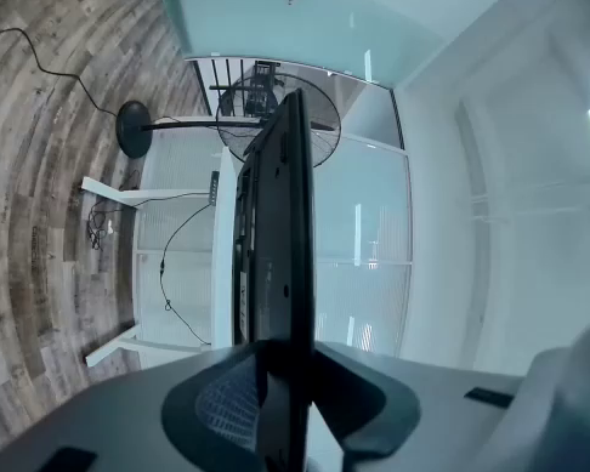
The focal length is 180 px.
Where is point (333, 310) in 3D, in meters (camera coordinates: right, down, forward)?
(0.292, 0.554, 1.292)

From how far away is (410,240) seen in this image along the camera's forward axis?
1.44 meters

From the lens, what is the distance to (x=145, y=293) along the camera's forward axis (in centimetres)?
100.6

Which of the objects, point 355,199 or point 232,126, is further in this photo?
point 355,199

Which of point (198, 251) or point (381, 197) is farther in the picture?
point (381, 197)

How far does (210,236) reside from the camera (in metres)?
1.14

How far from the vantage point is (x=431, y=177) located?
1538 millimetres

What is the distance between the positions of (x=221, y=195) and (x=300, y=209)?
23.38 inches

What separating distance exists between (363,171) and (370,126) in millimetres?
519

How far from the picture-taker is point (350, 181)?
1.40 m

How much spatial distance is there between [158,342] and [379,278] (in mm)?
1761

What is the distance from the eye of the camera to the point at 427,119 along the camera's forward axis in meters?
1.62

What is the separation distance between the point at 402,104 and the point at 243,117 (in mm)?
1668

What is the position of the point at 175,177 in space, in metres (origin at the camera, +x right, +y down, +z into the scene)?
(-0.828, -0.423, 1.115)

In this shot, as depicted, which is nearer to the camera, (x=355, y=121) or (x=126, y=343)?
(x=126, y=343)

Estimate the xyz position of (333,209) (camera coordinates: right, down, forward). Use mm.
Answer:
(286, -202, 1356)

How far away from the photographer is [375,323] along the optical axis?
134.4 centimetres

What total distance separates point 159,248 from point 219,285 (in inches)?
31.42

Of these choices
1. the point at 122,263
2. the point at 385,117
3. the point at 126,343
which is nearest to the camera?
the point at 126,343

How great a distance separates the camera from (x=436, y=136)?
1618 millimetres

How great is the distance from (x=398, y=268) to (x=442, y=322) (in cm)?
84.6

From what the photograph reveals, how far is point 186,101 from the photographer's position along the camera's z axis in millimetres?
1240

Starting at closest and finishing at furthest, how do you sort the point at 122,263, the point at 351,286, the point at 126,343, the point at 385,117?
the point at 126,343 < the point at 122,263 < the point at 351,286 < the point at 385,117
